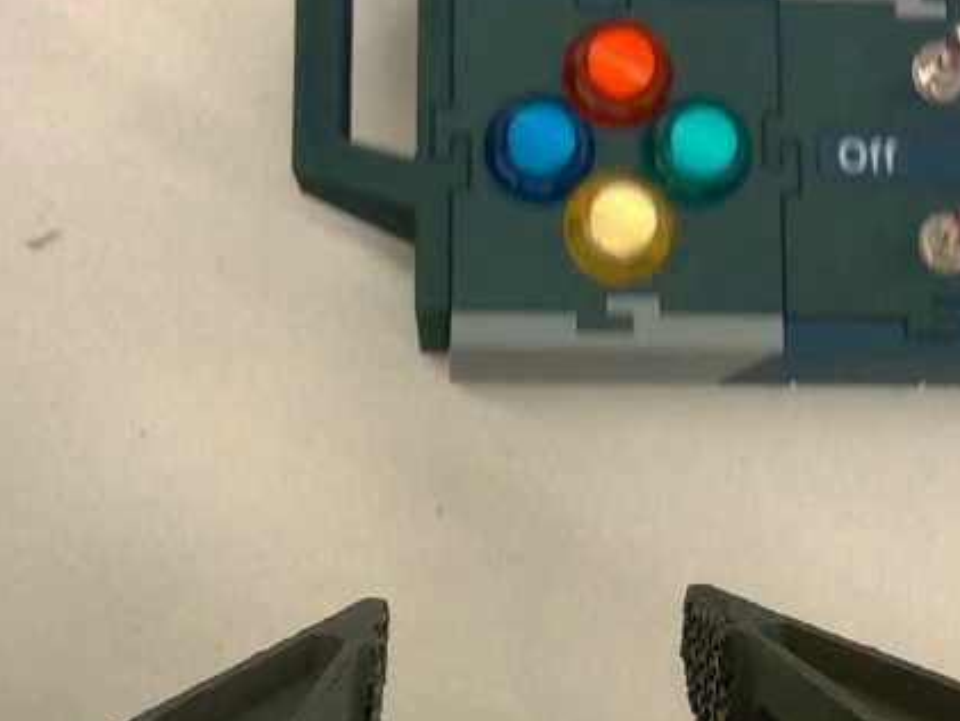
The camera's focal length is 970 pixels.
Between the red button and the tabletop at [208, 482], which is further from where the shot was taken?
the tabletop
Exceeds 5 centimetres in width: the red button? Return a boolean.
false
